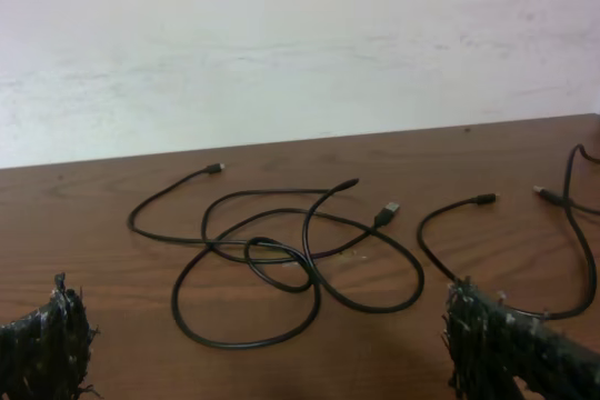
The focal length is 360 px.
<question>What's the horizontal offset of the small plug at (383, 217) from the tool tip in this view, in mm? A rough figure will do. Reply in plain English.</question>
<answer>In the left-right direction, the small plug at (383, 217) is displaced from the claw by 130 mm to the right.</answer>
<question>How far does the hand have to reach forward to get level with the small plug at (383, 217), in mm? A rough figure will do. Reply in plain English.</question>
<answer>To be level with the small plug at (383, 217), the gripper must still advance 274 mm.</answer>
